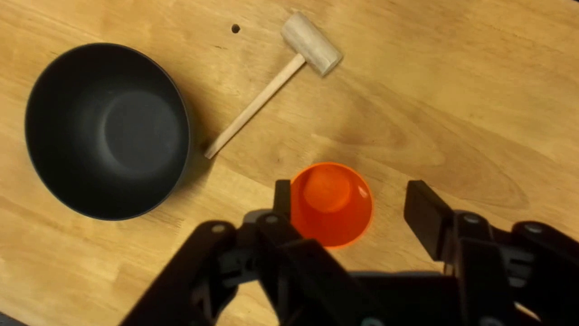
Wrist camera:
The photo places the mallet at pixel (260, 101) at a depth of 356 mm.
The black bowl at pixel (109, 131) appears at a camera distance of 385 mm.
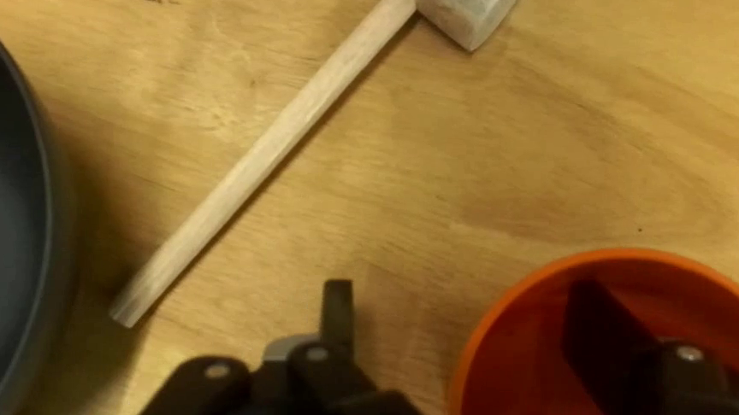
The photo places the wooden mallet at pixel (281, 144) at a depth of 221 mm.
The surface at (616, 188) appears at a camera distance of 229 mm.
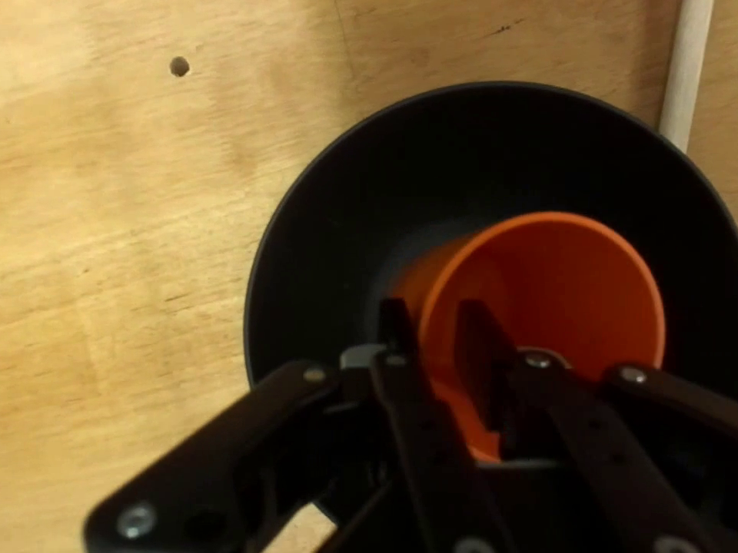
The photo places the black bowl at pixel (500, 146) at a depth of 219 mm.
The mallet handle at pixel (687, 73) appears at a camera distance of 241 mm.
